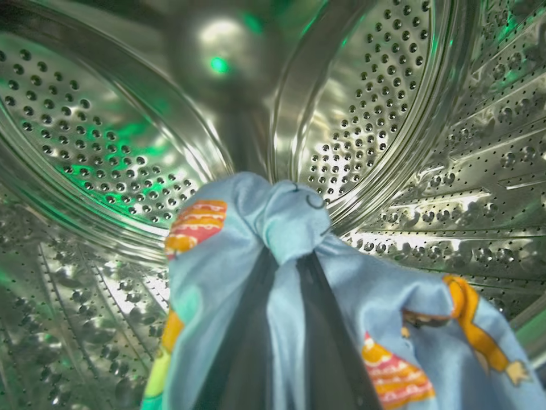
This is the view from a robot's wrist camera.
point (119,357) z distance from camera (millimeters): 262
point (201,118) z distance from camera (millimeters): 322
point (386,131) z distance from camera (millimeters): 361
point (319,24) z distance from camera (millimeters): 282
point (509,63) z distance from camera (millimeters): 241
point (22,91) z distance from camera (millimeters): 289
